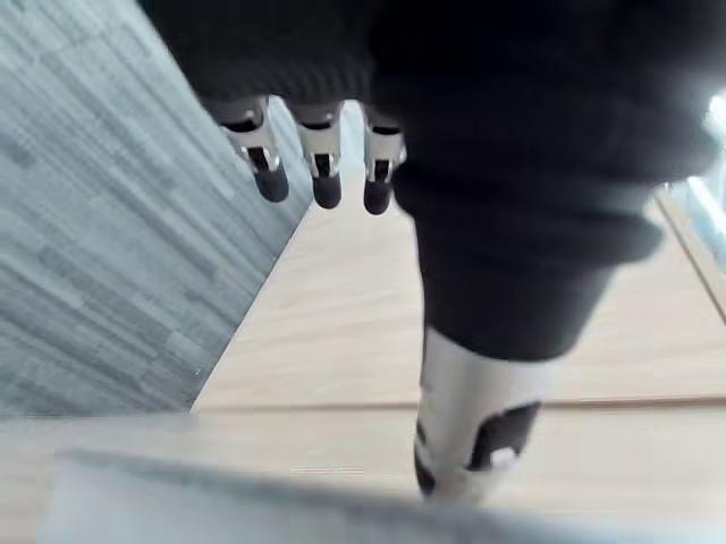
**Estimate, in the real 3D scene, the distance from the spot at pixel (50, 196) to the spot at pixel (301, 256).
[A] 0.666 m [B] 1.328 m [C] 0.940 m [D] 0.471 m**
D

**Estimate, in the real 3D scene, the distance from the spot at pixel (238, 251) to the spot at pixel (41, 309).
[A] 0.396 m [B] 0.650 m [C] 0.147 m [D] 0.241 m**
A

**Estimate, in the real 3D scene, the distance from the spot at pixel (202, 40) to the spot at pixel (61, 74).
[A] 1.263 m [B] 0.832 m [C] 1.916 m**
B

